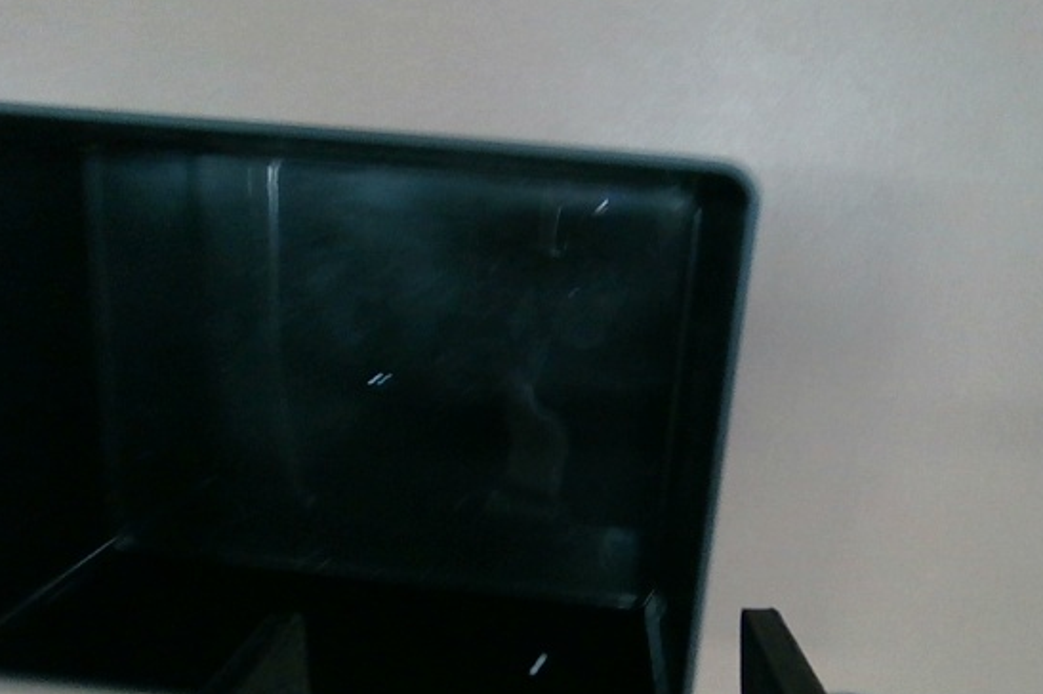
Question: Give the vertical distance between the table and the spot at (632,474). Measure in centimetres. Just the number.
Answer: 0.0

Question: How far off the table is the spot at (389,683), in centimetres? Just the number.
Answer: 7.6

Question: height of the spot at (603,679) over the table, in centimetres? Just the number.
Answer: 6.1

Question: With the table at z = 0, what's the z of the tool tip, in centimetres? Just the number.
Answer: 21.6

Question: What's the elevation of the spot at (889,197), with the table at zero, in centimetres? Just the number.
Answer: 0.0

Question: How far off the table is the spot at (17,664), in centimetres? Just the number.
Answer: 8.9

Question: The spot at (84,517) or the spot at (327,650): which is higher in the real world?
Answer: spot at (327,650)

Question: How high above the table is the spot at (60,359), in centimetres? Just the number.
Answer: 1.9

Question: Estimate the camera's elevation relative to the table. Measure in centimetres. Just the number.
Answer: 36.1

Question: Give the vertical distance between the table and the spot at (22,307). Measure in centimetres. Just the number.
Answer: 3.5

